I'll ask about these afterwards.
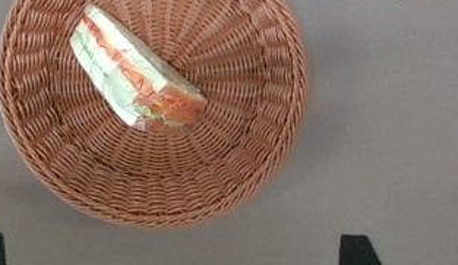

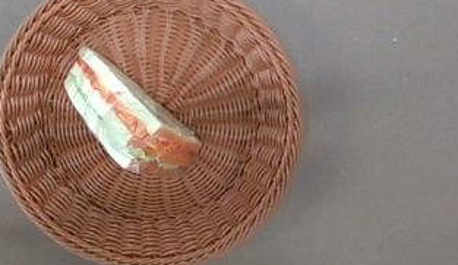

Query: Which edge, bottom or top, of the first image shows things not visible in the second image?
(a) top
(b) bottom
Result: (b)
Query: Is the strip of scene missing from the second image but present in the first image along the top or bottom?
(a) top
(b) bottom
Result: (b)
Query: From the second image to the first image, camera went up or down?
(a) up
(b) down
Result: (b)
